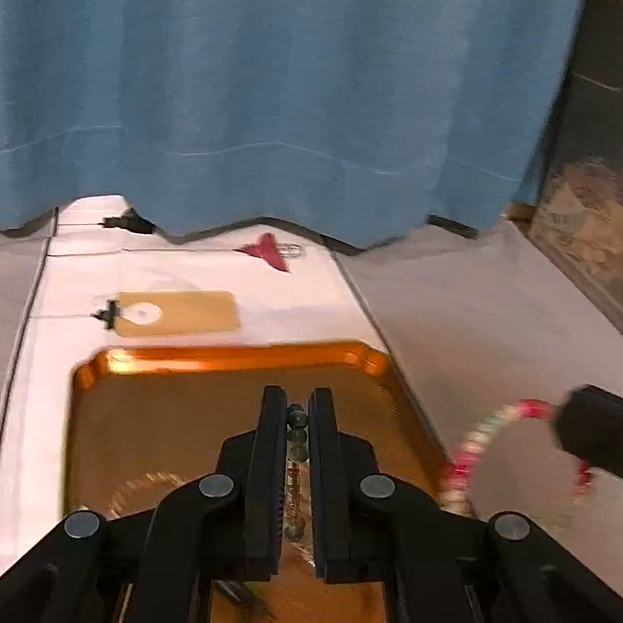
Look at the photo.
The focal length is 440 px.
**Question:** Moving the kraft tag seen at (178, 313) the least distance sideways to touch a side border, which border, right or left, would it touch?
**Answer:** Left

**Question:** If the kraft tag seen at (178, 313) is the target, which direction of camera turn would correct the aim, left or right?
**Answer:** Left

